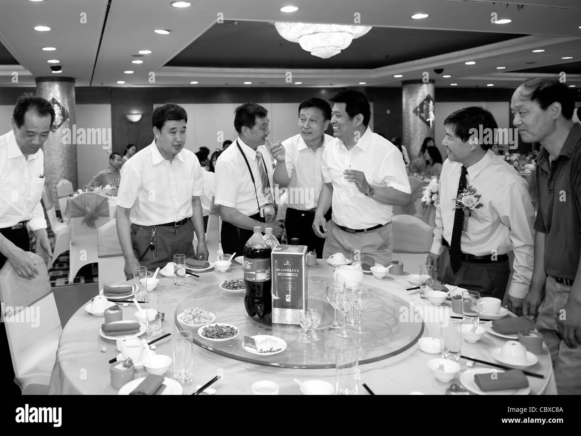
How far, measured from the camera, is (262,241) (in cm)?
203

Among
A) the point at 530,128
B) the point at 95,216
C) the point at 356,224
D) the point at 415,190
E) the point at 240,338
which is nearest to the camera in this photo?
the point at 240,338

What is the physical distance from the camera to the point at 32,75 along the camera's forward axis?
10.1 m

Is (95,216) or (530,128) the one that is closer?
(530,128)

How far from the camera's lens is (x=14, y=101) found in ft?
42.4

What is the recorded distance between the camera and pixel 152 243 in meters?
3.23

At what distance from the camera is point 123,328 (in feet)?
6.10

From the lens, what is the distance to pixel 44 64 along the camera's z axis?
8.57 m

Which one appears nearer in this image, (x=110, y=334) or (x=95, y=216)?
(x=110, y=334)

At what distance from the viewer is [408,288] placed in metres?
2.48

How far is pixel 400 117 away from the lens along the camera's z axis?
603 inches

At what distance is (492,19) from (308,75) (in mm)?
6475

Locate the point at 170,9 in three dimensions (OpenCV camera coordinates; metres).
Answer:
(-1.27, -2.21, 5.23)

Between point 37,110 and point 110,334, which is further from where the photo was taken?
point 37,110

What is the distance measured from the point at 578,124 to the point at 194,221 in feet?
7.91

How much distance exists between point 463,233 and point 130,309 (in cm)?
177

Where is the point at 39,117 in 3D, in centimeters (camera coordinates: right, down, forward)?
(-147, -59, 289)

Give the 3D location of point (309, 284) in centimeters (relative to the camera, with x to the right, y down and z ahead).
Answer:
(10, 34, 252)

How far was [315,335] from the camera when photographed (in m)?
1.84

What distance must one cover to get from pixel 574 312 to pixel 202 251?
2.19 meters

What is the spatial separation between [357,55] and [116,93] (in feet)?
22.4

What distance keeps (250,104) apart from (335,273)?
1.76m

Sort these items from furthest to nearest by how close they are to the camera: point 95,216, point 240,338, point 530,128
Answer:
point 95,216 → point 530,128 → point 240,338
